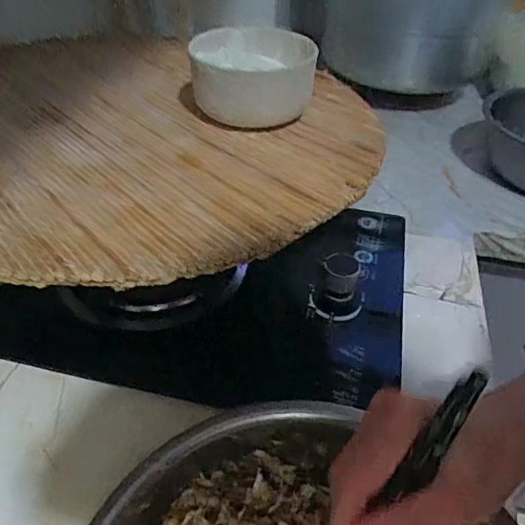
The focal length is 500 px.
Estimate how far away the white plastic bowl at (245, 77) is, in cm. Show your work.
Edge pixels: (191, 77), (314, 77)
Real span ≈ 10.9 cm
Apparent span = 314 − 191 = 123 px
Distance = focal length × real span / apparent span = 500 × 10.9 / 123 = 44.3 cm
